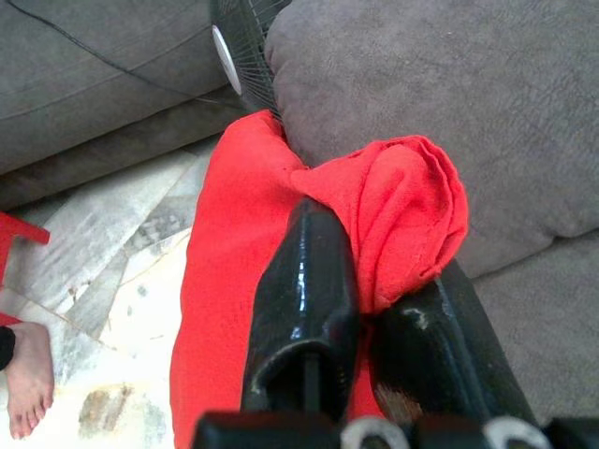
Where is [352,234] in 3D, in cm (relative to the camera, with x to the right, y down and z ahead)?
(0.9, 0.3, 6.3)

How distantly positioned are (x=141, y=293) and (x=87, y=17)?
0.582 m

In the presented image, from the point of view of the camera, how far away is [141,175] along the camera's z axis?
108.5 cm

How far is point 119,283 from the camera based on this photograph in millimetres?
919

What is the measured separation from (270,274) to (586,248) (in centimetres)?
30.0

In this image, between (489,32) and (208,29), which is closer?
(489,32)

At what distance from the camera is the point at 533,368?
244 mm

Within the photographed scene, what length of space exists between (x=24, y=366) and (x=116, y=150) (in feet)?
1.695

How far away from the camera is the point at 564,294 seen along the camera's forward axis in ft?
0.854

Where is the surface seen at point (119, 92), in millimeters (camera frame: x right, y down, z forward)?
(-362, -257, 771)

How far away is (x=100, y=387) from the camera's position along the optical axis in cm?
80.4

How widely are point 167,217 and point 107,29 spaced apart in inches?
17.58

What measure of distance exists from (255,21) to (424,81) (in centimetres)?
27.1

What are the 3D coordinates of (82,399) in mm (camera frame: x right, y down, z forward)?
(-454, 384, 800)

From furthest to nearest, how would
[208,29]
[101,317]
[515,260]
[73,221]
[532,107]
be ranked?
1. [73,221]
2. [101,317]
3. [208,29]
4. [515,260]
5. [532,107]

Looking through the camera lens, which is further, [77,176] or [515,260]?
[77,176]

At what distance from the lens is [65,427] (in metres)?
0.778

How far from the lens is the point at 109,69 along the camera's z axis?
2.416 feet

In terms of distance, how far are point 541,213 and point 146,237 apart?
0.905 m

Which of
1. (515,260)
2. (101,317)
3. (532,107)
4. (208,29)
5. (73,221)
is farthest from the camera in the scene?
(73,221)

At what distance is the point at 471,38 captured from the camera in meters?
0.237

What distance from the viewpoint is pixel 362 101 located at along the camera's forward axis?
0.248 metres

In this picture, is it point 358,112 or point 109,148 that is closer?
point 358,112
